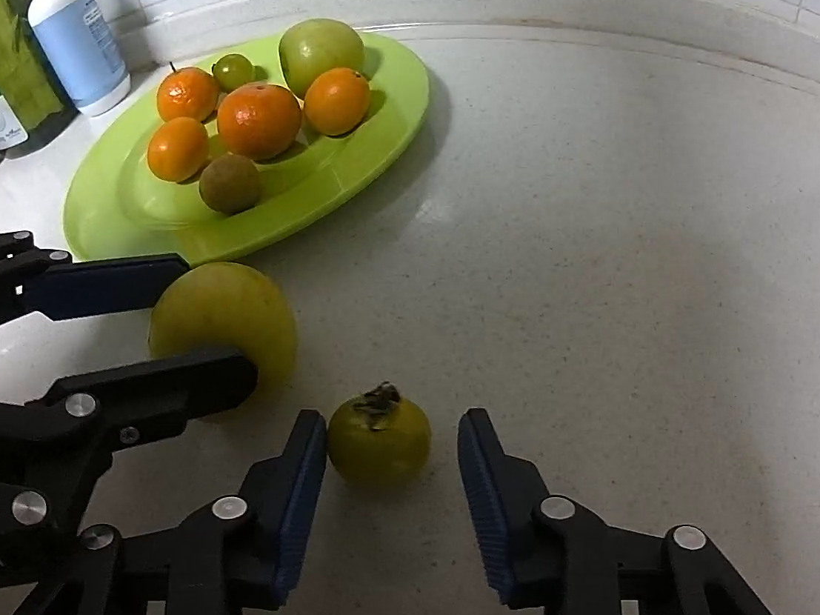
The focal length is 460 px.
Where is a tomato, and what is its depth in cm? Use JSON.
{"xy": [378, 436], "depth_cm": 11.3}
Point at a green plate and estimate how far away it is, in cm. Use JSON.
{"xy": [119, 212], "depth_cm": 21.2}
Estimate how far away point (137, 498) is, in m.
0.135
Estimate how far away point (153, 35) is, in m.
0.337
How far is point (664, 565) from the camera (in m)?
0.060
